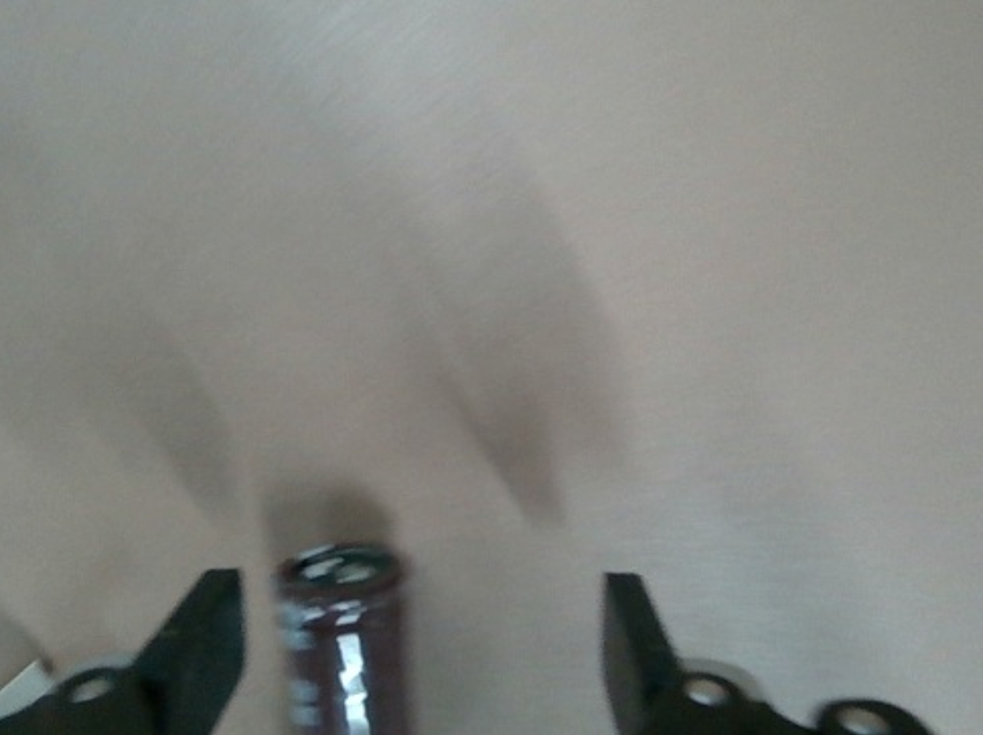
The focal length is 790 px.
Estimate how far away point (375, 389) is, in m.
0.18
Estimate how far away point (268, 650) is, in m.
0.19
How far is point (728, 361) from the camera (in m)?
0.18
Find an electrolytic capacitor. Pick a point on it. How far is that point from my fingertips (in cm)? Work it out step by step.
Where the fingertips would meet: pixel (421, 629), depth ≈ 16.4 cm
Electrolytic capacitor: pixel (339, 592), depth ≈ 16.6 cm
Forward = object depth - fingertip depth = 16.6 - 16.4 = 0.2 cm
Right of the fingertips ≈ -1.7 cm
Down from the fingertips ≈ -0.7 cm
Total distance = sqrt(forward^2 + right^2 + down^2) = sqrt(0.2^2 + (-1.7)^2 + (-0.7)^2) = 1.8 cm
